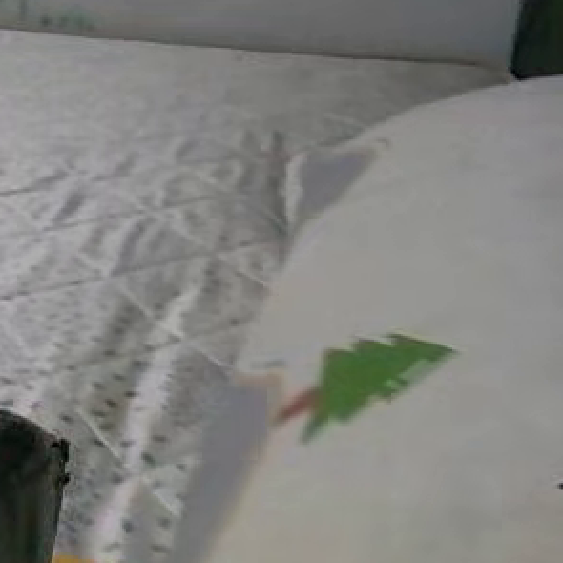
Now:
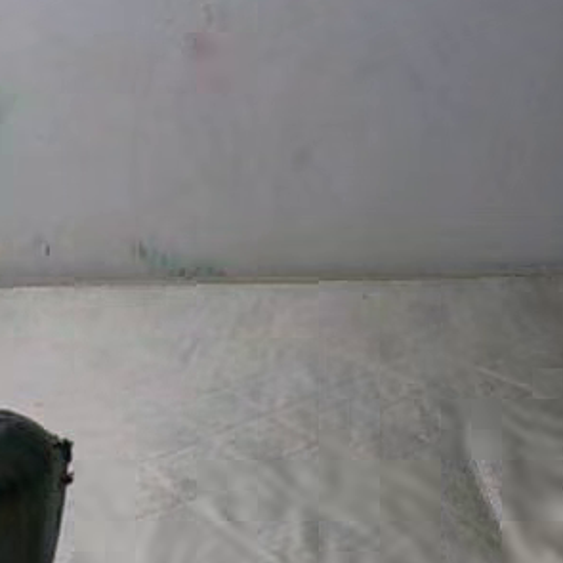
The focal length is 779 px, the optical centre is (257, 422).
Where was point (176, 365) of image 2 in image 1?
[0, 81]
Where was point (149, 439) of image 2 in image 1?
out of view
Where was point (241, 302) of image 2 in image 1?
[98, 50]
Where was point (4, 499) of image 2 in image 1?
on the gripper
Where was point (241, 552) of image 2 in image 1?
out of view
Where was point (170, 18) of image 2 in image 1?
out of view
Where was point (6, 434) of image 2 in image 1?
on the gripper
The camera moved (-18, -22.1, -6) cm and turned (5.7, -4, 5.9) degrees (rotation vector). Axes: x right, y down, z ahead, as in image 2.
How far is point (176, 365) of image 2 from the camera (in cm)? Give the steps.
In image 1: (0, 81)
Lens distortion: small
With the camera's turn undone = (0, 81) rotated by (-5.7, 4, -5.9) degrees = (39, 199)
Parallax in y = 199 - 365 = -166 px
Pixels from centre = 199 - 422 = -223 px
Depth = (focal length * move down - pixels from centre * move ahead) / parallax = (779 * (-22.1) - (-223) * (-6)) / (-166) = (-17215.9 - 1338) / (-166) = -18553.9 / (-166) = 111.8 cm
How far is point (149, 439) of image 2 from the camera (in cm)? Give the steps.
In image 1: out of view, so can't triangulate
Estimated depth: about 93.9 cm
